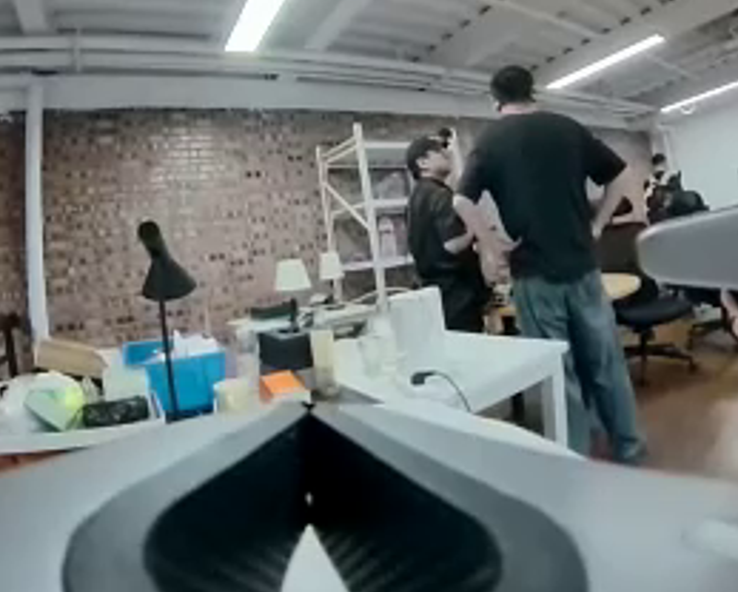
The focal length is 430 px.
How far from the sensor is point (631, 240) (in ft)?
9.784

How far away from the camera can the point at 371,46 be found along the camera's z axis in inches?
136.63

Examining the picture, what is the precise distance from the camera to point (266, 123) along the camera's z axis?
10.236ft

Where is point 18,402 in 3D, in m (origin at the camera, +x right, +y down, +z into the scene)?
(-0.645, 0.238, 0.673)

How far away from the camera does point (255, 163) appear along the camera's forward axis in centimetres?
308.2

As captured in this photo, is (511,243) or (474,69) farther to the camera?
(474,69)

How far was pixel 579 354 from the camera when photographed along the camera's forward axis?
176.4 cm

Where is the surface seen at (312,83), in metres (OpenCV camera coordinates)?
(-0.449, -1.761, 3.270)

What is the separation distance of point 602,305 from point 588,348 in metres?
0.180

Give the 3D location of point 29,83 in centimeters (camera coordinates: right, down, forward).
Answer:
(-221.8, -130.4, 205.7)

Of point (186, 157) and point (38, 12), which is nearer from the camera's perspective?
point (38, 12)

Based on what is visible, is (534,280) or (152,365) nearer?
(152,365)

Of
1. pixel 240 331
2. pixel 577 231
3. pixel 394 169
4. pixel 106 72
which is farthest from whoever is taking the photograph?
pixel 394 169

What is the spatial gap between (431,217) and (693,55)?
4852 mm

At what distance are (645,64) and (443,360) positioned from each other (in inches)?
209.34

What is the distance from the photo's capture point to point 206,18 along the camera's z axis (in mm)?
2496

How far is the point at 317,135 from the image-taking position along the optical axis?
3.352 m

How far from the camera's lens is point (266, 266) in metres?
3.144

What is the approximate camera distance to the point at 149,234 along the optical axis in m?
0.793

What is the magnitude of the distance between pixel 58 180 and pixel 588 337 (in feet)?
10.263

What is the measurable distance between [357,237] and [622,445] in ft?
7.708

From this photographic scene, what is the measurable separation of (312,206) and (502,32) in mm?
2171

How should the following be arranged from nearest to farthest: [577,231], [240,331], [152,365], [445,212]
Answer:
1. [152,365]
2. [240,331]
3. [577,231]
4. [445,212]
